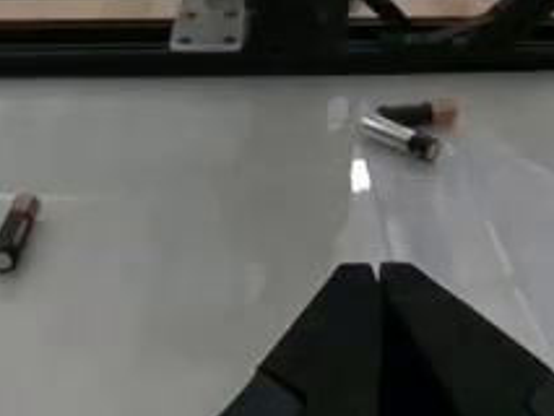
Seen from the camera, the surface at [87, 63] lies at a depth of 22.6 inches.
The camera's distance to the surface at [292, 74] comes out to 22.6 inches.
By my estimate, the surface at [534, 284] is 14.8 inches from the camera.
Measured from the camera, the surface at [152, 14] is 25.6 inches away.
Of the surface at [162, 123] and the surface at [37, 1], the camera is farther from the surface at [37, 1].
